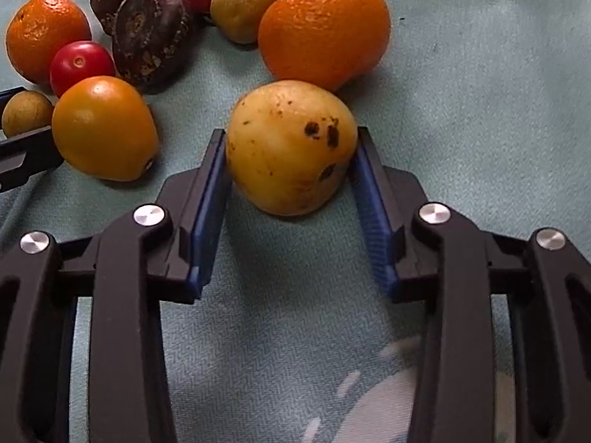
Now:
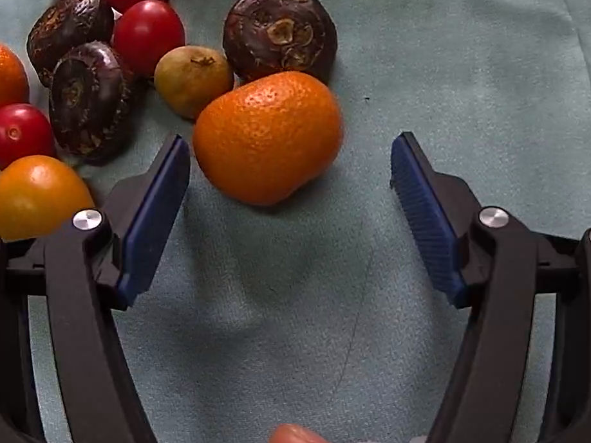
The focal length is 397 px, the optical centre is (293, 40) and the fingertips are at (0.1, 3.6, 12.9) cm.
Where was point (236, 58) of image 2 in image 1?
out of view
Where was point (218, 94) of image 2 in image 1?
[271, 3]
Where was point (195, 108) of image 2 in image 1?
[248, 29]
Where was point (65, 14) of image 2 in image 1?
out of view
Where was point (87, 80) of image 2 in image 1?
[149, 10]
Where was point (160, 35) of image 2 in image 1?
out of view
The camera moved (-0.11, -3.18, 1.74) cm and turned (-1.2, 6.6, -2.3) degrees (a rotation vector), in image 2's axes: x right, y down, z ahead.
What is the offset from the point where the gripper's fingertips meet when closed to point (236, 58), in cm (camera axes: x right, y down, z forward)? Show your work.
Match in image 1: out of view, so can't triangulate
Estimated depth ≈ 13.9 cm
Right of the camera = (x - centre x) · depth / focal length = (236 - 293) · 13.9 / 397 = -2.0 cm
Down from the camera = (y - centre y) · depth / focal length = (58 - 40) · 13.9 / 397 = 0.6 cm
From the fingertips = (right, down, depth) - fingertips = (-2.0, 0.6, 13.9) - (0.1, 3.6, 12.9) = (-2.1, -3.0, 1.0) cm
Between the fingers? no
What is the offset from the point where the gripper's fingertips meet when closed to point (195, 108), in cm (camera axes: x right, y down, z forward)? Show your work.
Match in image 1: (248, 29)
Lens distortion: small
Corrected for the turn = (248, 29) rotated by (1.2, -6.6, 2.3) degrees = (201, 18)
Parallax in y = 18 - 108 = -90 px
Pixels from centre = 18 - 40 = -22 px
Depth = (focal length · move down - pixels from centre · move ahead) / parallax = (397 · (-3.18) - (-22) · 1.74) / (-90) = (-1262.46 - (-38.28)) / (-90) = -1224.18 / (-90) = 13.6 cm
Right of the camera ≈ -3.5 cm
Down from the camera ≈ 2.4 cm
From the fingertips = (right, down, depth) - fingertips = (-3.5, 2.4, 13.6) - (0.1, 3.6, 12.9) = (-3.6, -1.2, 0.7) cm
Between the fingers? maybe
